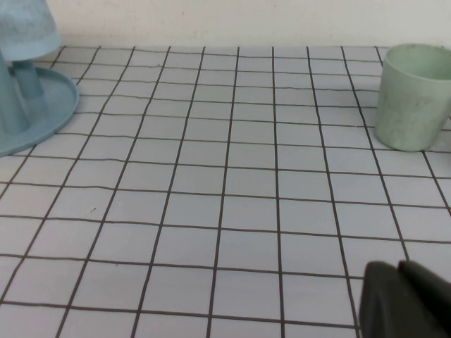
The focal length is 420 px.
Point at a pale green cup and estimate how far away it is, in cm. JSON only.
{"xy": [411, 94], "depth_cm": 35.1}
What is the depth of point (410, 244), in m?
0.31
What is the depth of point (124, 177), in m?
0.36
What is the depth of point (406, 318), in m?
0.08
